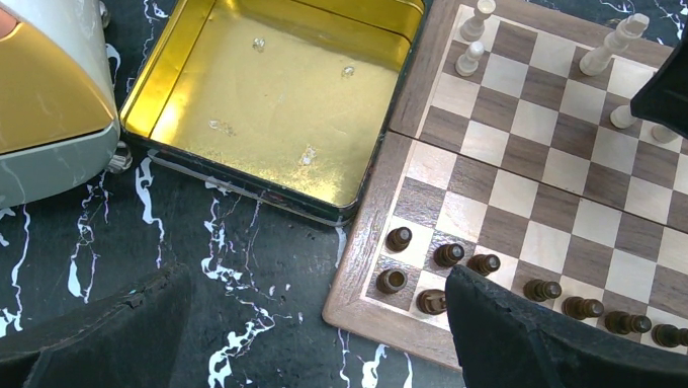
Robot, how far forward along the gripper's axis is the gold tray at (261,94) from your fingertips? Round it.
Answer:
22 cm
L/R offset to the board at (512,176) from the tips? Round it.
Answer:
right: 14 cm
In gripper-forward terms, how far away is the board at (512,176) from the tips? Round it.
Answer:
14 cm
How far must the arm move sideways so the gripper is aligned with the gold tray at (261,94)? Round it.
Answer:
left: 5 cm
